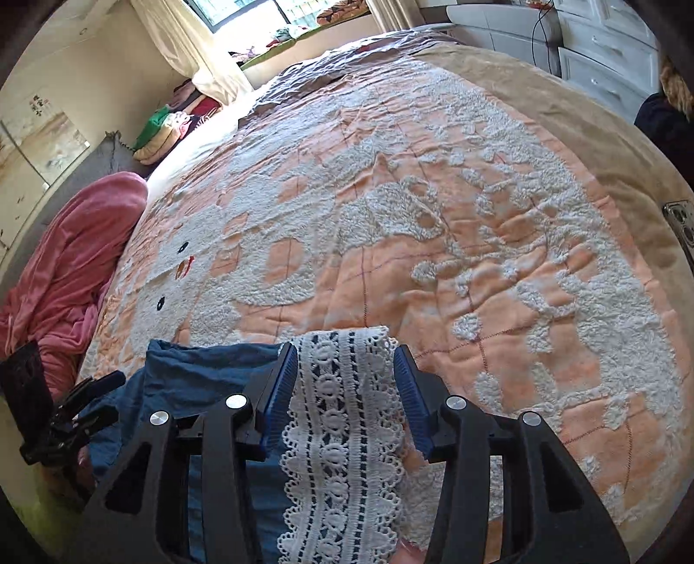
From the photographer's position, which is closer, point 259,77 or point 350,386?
point 350,386

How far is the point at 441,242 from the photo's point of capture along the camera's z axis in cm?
18.3

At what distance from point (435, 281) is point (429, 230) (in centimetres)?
4.5

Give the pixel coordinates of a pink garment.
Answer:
(73,260)

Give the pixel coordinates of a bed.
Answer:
(628, 143)

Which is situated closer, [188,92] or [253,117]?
[253,117]

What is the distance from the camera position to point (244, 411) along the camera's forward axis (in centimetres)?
7.1

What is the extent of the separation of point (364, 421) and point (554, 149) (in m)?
0.280

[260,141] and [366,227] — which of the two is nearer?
[366,227]

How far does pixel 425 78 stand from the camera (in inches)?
14.19

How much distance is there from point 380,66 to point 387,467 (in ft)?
2.466

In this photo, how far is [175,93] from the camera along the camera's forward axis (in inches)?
66.81

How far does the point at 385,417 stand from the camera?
0.393 ft

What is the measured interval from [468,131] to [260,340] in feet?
0.980

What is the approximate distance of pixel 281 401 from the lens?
8.7cm

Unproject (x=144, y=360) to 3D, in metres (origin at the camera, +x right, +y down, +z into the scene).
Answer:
(-0.285, 0.107, 0.289)

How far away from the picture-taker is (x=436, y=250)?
7.15 inches

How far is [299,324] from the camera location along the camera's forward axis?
201mm

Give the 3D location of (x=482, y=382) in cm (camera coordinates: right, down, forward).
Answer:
(7.4, 5.2, 12.2)
